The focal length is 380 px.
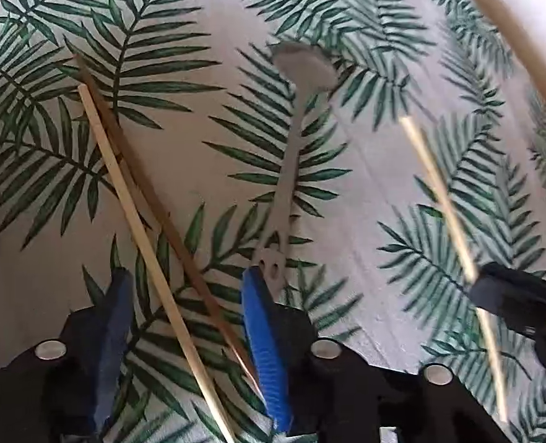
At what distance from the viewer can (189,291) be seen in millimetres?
166

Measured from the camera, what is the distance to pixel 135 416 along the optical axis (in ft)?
0.471

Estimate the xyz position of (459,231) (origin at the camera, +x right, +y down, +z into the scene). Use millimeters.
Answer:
(91, 7, 168)

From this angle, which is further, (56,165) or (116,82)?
(116,82)

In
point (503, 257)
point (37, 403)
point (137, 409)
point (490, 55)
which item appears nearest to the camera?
point (37, 403)

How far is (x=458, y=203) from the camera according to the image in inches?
9.22

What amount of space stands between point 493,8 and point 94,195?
1827 mm

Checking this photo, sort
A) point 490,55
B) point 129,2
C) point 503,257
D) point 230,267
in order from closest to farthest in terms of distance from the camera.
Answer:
point 230,267 → point 129,2 → point 503,257 → point 490,55

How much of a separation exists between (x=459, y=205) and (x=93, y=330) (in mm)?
229

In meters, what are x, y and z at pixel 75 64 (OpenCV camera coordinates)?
(-0.106, -0.086, 0.176)

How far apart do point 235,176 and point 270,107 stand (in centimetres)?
4.7

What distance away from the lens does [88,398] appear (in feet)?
0.214

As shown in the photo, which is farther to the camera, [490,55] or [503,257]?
[490,55]

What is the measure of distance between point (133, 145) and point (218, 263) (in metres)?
0.071

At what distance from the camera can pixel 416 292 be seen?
0.205 m

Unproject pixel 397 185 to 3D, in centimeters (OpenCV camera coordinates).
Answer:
(7.5, -2.0, 22.0)

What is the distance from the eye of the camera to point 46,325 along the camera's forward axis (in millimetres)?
140

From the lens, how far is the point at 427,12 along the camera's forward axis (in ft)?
0.963

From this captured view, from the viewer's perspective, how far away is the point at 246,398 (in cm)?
16.2

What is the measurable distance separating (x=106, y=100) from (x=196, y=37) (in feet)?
0.227

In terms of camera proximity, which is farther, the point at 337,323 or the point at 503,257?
the point at 503,257

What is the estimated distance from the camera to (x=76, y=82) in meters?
0.173

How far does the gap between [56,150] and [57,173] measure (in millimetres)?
12
